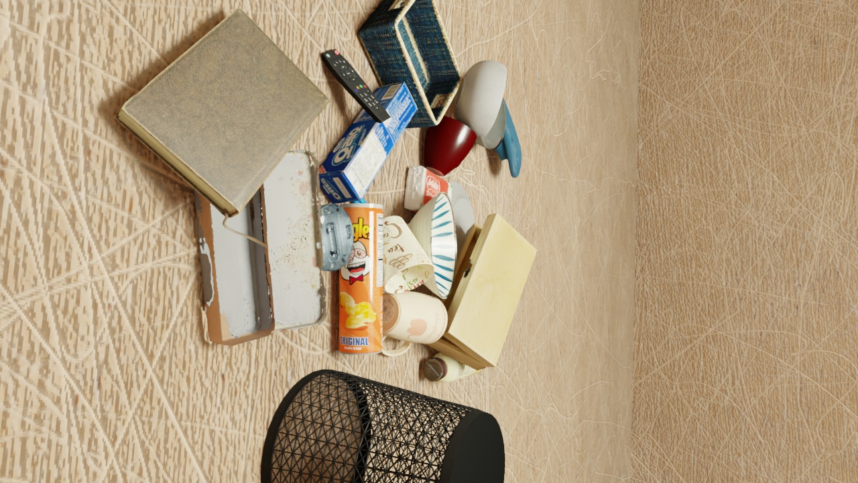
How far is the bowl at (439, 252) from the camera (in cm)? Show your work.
Edges: (427, 202), (446, 298)
True span parallel to the image plane ≈ 16.3 cm
Span in pixels = √((446 − 427)² + (298 − 202)²) = 98 px
Focal length ≈ 620 px
Distance from the camera = focal length × true span / span in pixels = 620 × 16.3 / 98 = 103.1 cm
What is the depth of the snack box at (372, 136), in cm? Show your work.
Edges: (403, 83), (331, 202)
True span parallel to the image plane ≈ 20.5 cm
Span in pixels = √((403 − 331)² + (202 − 83)²) = 139 px
Distance from the camera = focal length × true span / span in pixels = 620 × 20.5 / 139 = 91.4 cm
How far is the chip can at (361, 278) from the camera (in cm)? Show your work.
Edges: (360, 203), (360, 353)
True span parallel to the image plane ≈ 21.6 cm
Span in pixels = 353 − 203 = 150 px
Distance from the camera = focal length × true span / span in pixels = 620 × 21.6 / 150 = 89.3 cm
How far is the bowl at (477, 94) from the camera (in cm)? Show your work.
Edges: (501, 63), (477, 136)
True span parallel to the image plane ≈ 13.6 cm
Span in pixels = √((501 − 477)² + (136 − 63)²) = 77 px
Distance from the camera = focal length × true span / span in pixels = 620 × 13.6 / 77 = 109.5 cm
